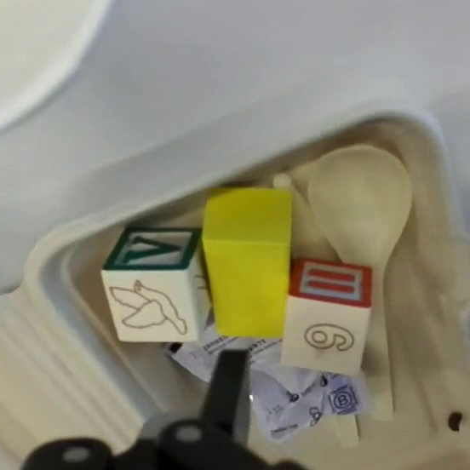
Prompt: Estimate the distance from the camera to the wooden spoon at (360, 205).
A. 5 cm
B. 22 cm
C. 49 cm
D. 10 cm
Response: B.

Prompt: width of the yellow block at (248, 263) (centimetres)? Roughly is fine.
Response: 3 cm.

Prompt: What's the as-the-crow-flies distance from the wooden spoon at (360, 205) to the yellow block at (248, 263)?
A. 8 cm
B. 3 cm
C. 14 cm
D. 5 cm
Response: D.

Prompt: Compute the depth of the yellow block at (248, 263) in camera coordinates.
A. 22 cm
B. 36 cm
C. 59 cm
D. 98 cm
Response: A.

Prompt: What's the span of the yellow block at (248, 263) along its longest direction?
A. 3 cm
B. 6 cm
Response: B.

